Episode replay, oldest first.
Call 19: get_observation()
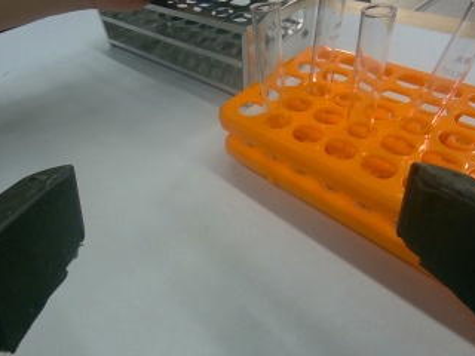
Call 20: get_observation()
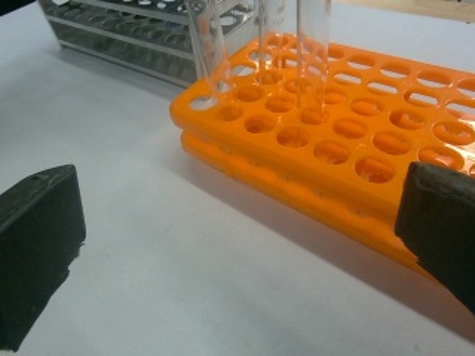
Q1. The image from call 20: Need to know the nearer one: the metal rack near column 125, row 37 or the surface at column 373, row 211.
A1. the surface at column 373, row 211

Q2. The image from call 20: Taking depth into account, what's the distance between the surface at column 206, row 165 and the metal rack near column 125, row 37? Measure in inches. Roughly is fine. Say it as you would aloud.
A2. six inches

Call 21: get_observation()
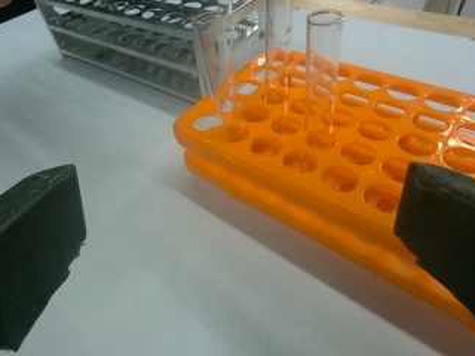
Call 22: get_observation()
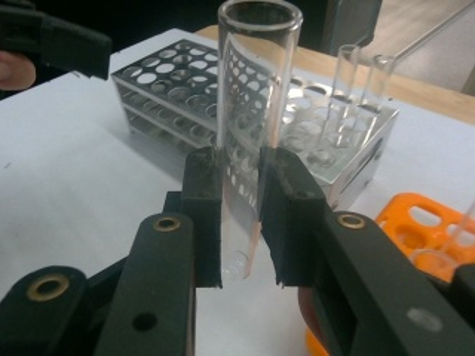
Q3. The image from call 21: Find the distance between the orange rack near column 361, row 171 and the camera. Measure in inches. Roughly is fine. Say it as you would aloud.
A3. seven inches

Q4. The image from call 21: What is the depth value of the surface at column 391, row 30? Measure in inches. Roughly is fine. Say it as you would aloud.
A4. fifteen inches

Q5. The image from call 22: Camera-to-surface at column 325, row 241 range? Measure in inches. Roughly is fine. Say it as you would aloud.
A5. three inches

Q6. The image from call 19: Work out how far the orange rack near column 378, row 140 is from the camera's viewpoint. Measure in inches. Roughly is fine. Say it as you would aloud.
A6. seven inches

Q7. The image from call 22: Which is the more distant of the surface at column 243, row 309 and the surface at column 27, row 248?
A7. the surface at column 27, row 248

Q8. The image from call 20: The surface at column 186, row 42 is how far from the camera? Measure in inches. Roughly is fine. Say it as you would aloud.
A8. eleven inches

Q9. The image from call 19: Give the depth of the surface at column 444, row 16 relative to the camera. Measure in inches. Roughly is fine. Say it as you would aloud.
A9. eighteen inches

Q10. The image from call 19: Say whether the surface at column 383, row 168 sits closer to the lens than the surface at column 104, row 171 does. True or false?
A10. true

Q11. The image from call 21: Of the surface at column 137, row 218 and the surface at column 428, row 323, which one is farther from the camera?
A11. the surface at column 137, row 218

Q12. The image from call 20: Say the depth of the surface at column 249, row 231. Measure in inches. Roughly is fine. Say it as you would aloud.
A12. eight inches

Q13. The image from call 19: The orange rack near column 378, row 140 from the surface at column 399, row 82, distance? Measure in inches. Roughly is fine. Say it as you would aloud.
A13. three inches

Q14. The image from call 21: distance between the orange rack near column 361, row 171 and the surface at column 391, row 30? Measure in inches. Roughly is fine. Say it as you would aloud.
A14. eleven inches

